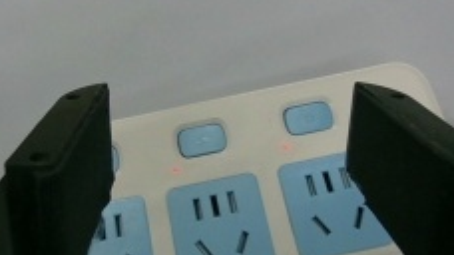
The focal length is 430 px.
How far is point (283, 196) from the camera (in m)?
0.16
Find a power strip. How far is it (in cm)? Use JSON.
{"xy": [235, 216], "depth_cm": 15.5}
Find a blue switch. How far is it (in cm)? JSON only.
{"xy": [309, 118], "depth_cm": 16.7}
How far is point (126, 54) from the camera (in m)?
0.22
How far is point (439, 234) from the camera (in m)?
0.07
